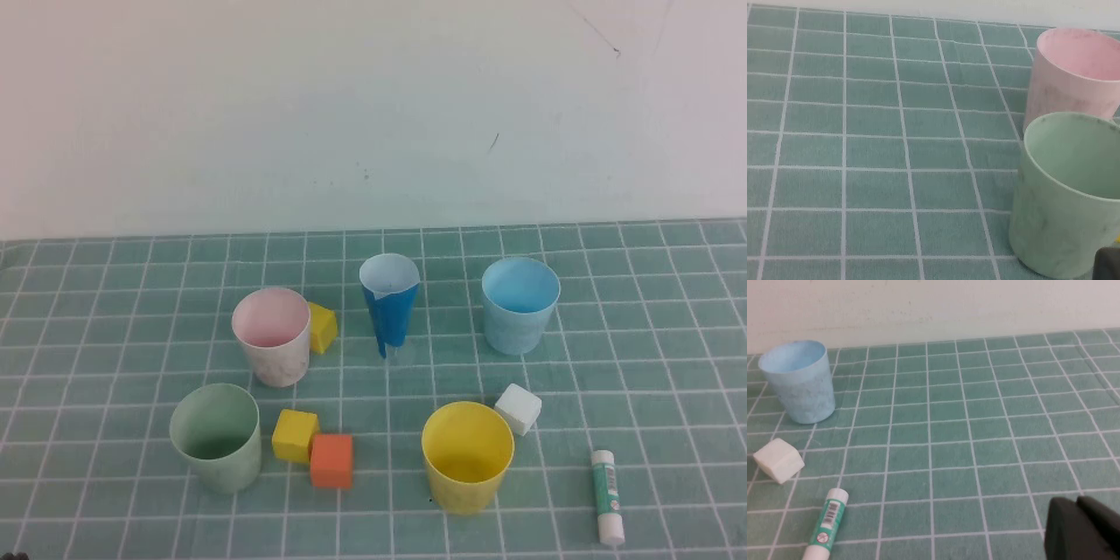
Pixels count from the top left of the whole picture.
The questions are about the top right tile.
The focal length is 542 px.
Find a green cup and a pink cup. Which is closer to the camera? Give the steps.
Green cup: pixel (1079, 197), depth ~ 30.0 cm
Pink cup: pixel (1081, 81), depth ~ 40.2 cm
Depths: 30.0 < 40.2
Answer: green cup
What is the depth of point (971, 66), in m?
0.57
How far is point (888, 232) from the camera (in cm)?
37.0
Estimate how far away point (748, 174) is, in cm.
39.5
